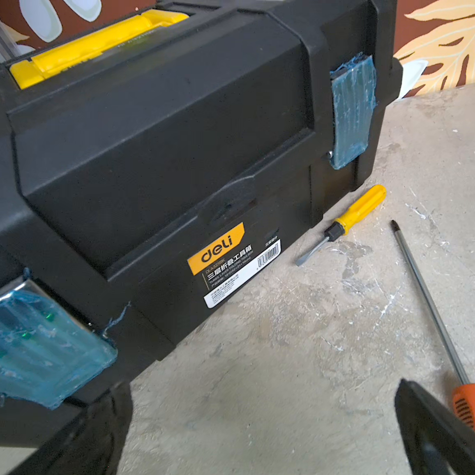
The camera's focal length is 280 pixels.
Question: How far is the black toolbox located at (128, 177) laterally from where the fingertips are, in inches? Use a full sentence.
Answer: Taken left-right from the claw, the black toolbox located at (128, 177) is located 2.7 inches left.

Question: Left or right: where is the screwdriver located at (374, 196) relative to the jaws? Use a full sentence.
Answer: Relative to the end effector, the screwdriver located at (374, 196) falls on the right.

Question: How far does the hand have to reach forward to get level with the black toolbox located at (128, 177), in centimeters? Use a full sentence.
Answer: Measured along the approach axis, the fingertips are short of the black toolbox located at (128, 177) by 7.4 centimeters.

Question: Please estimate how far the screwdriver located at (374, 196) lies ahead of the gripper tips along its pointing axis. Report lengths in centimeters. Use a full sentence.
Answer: The along-axis distance from the fingertips to the screwdriver located at (374, 196) works out to 21.8 centimeters.

